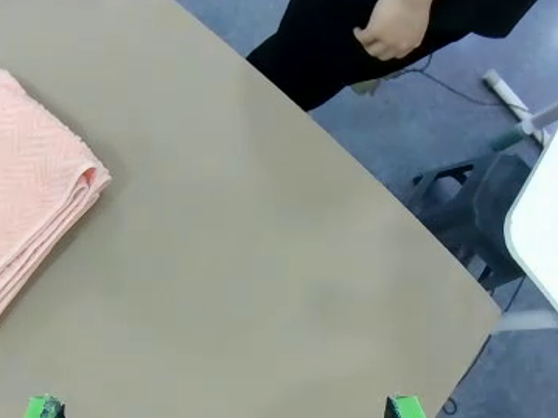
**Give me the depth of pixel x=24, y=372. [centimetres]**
55.8

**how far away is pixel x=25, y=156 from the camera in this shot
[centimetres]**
55.5

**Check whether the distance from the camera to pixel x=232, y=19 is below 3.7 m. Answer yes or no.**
Yes.

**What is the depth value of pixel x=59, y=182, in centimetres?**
55.5

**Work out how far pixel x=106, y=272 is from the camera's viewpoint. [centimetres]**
61.1

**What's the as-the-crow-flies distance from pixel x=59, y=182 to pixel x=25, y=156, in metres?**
0.050

